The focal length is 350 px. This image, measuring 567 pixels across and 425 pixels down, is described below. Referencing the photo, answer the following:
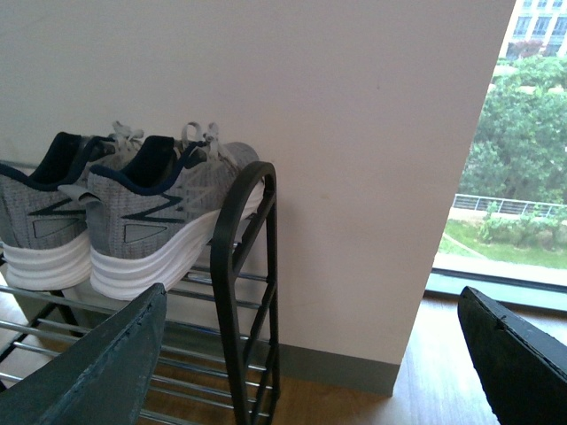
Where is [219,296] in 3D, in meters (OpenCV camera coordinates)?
(-0.058, 0.072, 0.319)

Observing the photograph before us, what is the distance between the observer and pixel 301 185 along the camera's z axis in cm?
50.7

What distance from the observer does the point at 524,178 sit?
918mm

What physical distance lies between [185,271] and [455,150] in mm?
362

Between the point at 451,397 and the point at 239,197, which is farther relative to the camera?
the point at 451,397

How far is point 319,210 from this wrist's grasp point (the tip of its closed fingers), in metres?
0.425

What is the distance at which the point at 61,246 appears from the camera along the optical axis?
322 millimetres

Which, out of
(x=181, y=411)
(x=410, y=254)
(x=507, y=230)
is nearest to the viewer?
(x=410, y=254)

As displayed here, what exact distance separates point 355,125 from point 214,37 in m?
0.212

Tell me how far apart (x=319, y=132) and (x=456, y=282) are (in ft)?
2.690

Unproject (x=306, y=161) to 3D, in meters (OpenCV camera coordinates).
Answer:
(0.031, -0.077, 0.490)

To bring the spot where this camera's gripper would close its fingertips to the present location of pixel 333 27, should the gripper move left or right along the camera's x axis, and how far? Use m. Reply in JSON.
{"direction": "right", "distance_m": 0.051}

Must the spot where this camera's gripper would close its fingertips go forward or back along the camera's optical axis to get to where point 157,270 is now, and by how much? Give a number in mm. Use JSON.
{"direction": "forward", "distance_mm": 190}

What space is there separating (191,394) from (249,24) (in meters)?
0.729

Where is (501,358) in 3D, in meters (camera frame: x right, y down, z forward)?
(0.051, 0.033, 0.081)

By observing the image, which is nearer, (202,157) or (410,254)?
(202,157)

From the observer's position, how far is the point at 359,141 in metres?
0.465

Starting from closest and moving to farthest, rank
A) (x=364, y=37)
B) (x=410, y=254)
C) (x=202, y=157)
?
(x=202, y=157), (x=364, y=37), (x=410, y=254)

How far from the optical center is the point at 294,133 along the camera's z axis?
0.475 metres

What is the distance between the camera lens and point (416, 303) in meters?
0.588

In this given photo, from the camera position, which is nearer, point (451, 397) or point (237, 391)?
point (237, 391)

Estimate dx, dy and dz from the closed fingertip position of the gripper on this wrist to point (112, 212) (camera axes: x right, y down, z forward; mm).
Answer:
(-140, -26, 171)

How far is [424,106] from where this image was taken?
0.434 meters

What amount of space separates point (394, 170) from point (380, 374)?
1.577ft

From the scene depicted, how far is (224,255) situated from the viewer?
30.7 cm

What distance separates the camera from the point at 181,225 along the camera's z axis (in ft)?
0.977

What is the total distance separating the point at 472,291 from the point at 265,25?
427 millimetres
